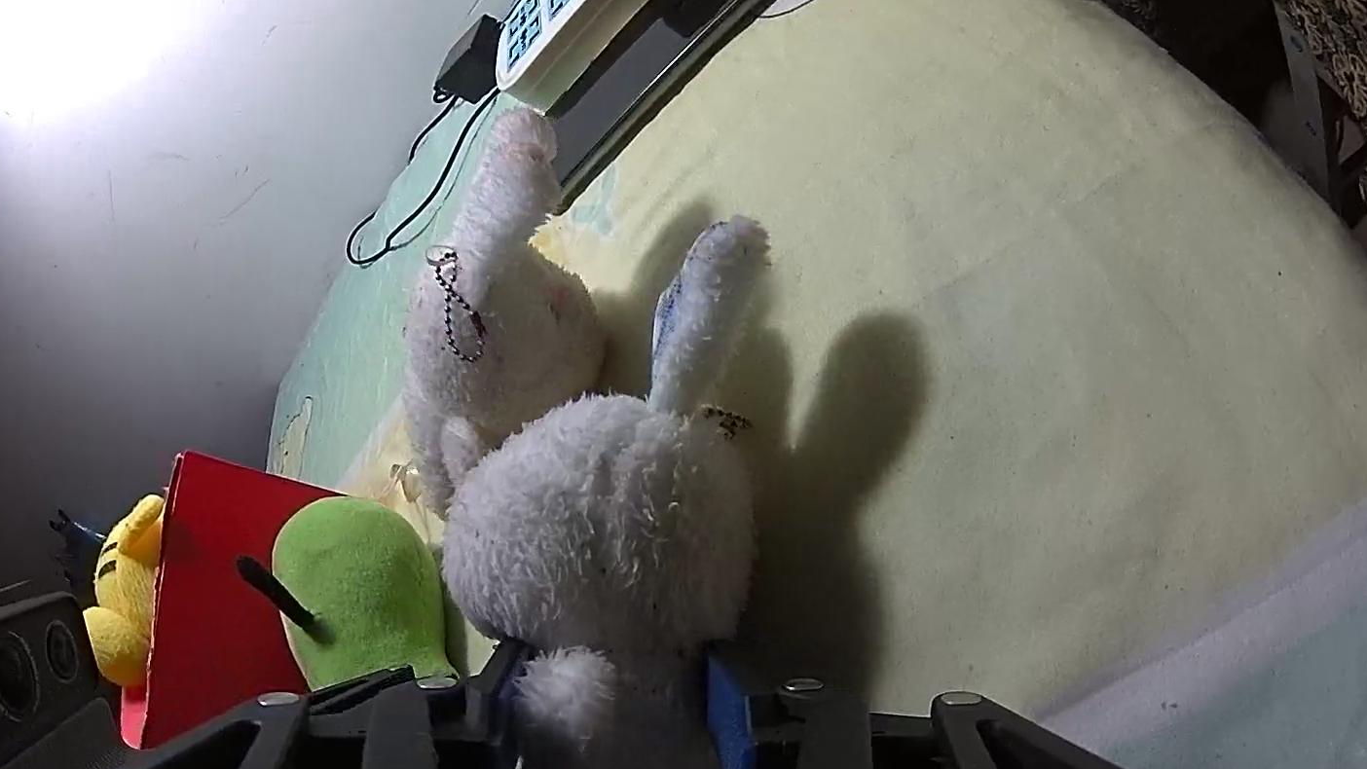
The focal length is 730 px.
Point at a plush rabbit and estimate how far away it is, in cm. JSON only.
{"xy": [596, 539], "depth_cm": 12.7}
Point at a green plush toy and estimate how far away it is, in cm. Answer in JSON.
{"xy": [352, 583], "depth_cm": 28.0}
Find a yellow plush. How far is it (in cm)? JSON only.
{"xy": [130, 552], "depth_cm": 29.6}
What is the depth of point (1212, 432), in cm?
10.3
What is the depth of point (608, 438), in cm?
13.4
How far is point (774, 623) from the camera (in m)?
0.178
